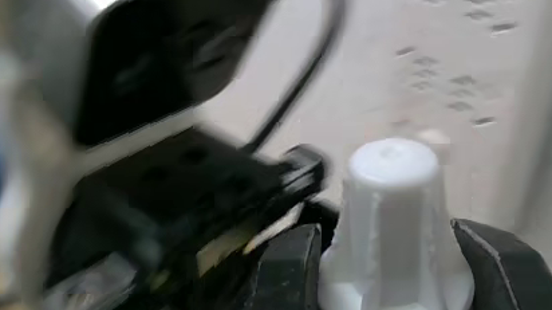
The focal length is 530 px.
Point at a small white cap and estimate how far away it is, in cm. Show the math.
Position in the image: (394, 279)
Edges: (320, 278), (472, 278)
Apparent size = 472 - 320 = 152 px
Physical size ≈ 2.3 cm
Distance = focal length * physical size / apparent size = 530 * 2.3 / 152 = 8.0 cm
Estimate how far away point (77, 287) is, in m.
0.115
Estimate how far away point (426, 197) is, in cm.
7.3
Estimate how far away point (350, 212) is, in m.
0.078
